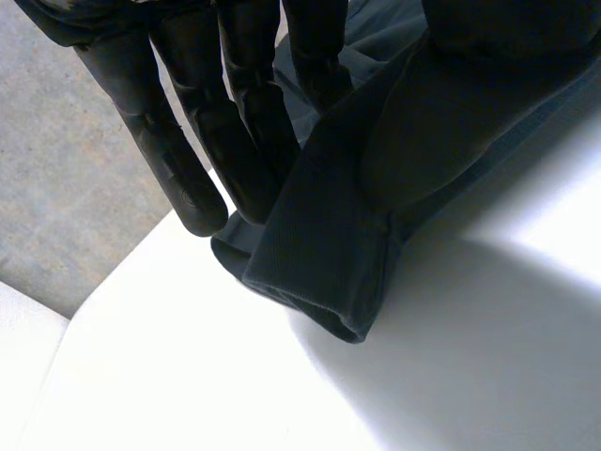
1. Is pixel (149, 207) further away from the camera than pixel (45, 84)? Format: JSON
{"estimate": true}
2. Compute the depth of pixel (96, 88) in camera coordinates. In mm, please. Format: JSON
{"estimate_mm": 572}
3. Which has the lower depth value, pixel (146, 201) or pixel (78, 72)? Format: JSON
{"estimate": "pixel (78, 72)"}
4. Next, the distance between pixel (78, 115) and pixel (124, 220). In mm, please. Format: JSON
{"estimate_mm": 182}
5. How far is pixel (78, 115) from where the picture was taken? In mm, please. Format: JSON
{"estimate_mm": 574}
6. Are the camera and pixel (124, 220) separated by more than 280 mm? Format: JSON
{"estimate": true}
